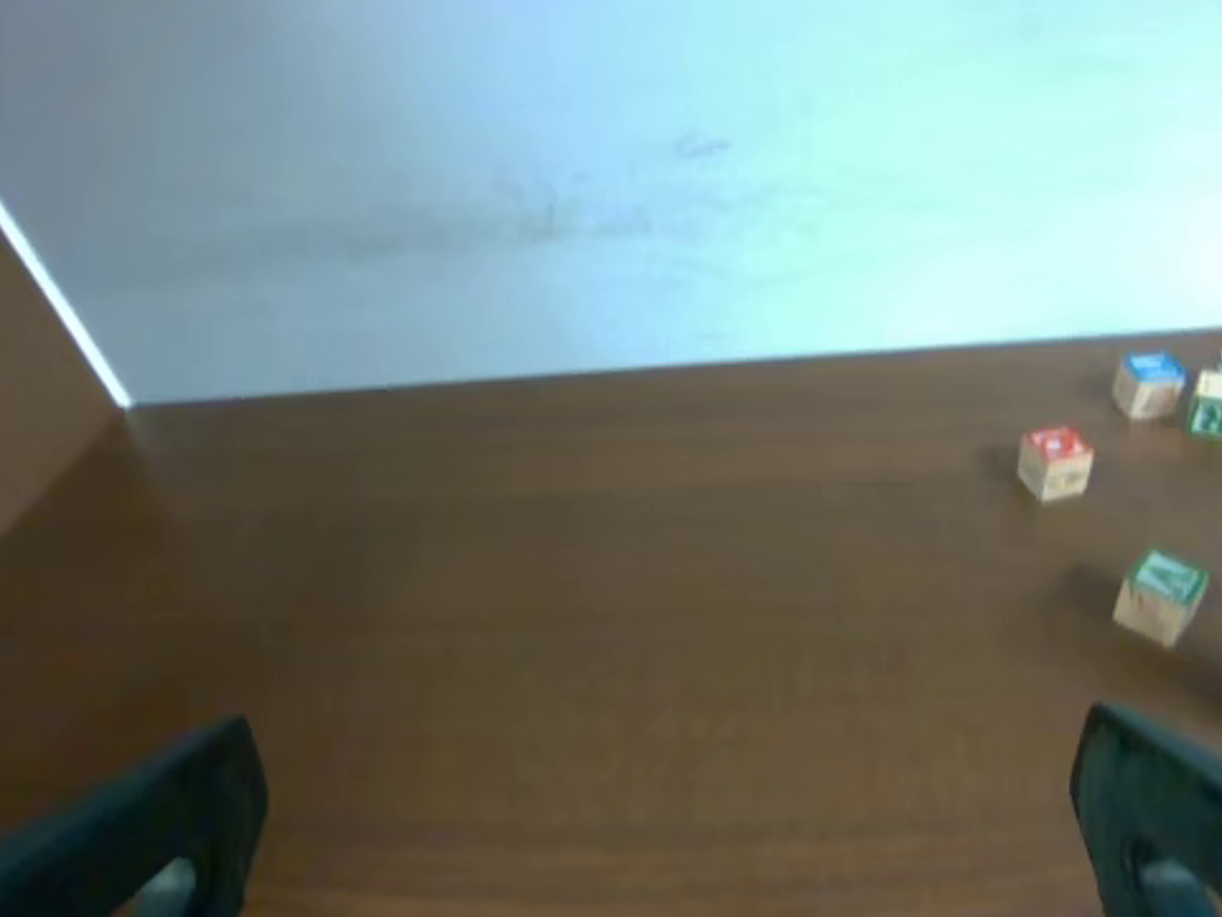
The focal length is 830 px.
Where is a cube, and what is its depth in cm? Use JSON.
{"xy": [1167, 584], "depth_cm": 40.2}
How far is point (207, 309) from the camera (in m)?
0.668
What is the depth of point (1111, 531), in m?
0.473
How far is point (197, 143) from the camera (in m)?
0.584
